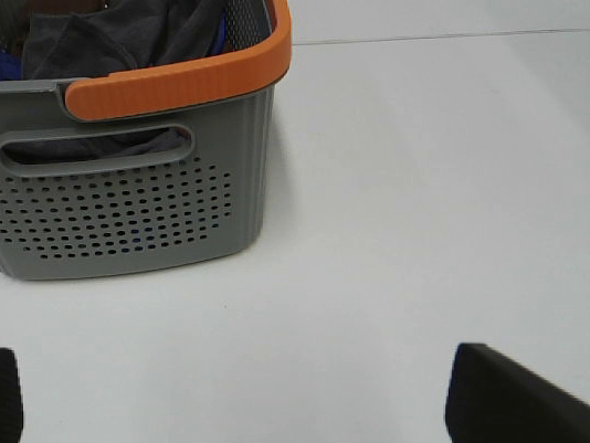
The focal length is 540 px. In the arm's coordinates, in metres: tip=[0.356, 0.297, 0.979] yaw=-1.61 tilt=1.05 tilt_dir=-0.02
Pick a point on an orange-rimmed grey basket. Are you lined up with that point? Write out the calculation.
Orange-rimmed grey basket: pixel (132, 215)
Where the gripper would land if it went straight down: below the picture
Offset right in the picture ≈ -0.075 m
Offset up in the picture ≈ 0.213 m
Picture right, in the arm's axes = (cos(yaw), sin(yaw)) = (cos(-1.61), sin(-1.61)) = (-0.039, -0.999)
Picture up, in the arm's axes = (-sin(yaw), cos(yaw)) = (0.999, -0.039)
Move = offset right · picture right + offset up · picture up = -0.075 · (-0.039, -0.999) + 0.213 · (0.999, -0.039) = (0.216, 0.067) m
Target = tip + move = (0.356, 0.297) + (0.216, 0.067) = (0.572, 0.364) m
Length of the move = √(0.216² + 0.067²) = 0.226 m
Lined up (within 0.02 m)? 0.226 ≥ 0.02, so no
